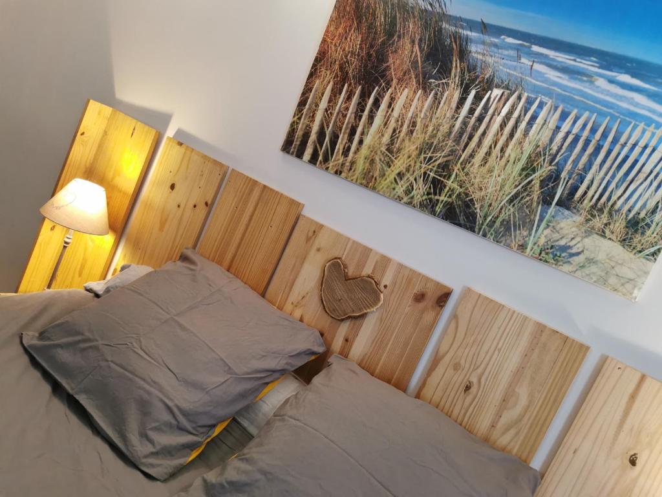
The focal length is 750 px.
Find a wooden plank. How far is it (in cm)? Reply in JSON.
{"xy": [104, 166], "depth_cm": 264.2}
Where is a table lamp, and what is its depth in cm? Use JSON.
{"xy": [77, 213], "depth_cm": 243.4}
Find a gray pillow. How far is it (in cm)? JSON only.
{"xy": [170, 358], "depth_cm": 189.9}
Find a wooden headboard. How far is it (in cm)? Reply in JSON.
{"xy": [387, 339], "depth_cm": 206.3}
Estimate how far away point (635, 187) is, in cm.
179.4
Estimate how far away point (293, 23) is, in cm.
234.4
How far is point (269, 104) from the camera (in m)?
2.395
